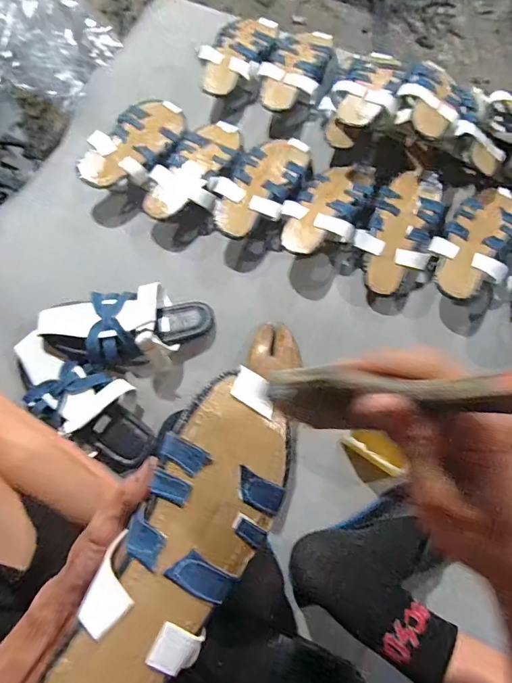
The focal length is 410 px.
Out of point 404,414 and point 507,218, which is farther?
point 507,218

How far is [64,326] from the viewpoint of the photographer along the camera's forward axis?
1.907ft

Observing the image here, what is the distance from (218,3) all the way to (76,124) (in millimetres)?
402

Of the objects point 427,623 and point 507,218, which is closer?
point 427,623

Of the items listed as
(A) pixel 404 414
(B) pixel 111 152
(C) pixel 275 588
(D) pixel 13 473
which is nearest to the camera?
(A) pixel 404 414

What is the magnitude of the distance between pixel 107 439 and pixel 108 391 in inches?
2.59

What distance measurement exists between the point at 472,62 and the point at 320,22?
31.1cm

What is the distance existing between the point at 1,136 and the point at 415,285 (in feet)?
2.515

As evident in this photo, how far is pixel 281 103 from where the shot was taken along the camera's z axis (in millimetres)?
705

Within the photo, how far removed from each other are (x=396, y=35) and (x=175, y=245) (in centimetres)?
62.4

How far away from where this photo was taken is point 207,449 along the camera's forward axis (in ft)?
0.951

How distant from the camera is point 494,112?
0.672 m

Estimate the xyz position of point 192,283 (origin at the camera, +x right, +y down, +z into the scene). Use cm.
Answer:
(-10.6, -9.7, 67.9)

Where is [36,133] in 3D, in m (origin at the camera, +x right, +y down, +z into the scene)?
(-0.402, -0.380, 0.746)

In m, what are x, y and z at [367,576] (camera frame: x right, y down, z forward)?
(0.128, 0.268, 0.465)

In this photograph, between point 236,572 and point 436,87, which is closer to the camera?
point 236,572

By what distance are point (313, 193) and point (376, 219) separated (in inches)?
4.34

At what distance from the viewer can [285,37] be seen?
2.552 feet

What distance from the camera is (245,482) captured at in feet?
0.963

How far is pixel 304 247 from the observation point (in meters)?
0.626

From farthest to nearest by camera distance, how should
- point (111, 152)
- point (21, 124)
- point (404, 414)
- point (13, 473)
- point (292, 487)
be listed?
point (21, 124) > point (111, 152) > point (292, 487) > point (13, 473) > point (404, 414)

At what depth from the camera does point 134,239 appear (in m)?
0.673

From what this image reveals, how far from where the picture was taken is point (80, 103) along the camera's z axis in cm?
72.0
